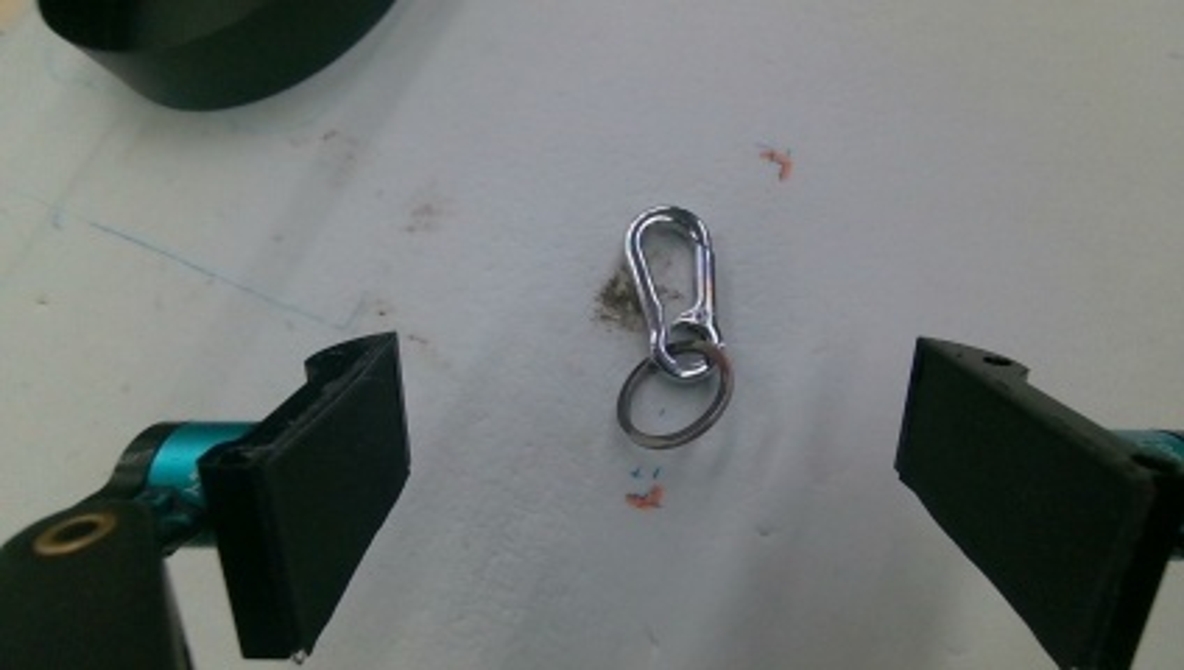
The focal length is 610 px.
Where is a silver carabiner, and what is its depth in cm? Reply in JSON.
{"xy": [671, 216], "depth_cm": 16.7}
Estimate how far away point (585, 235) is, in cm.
17.4
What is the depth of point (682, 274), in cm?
16.4
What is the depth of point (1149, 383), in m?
0.131
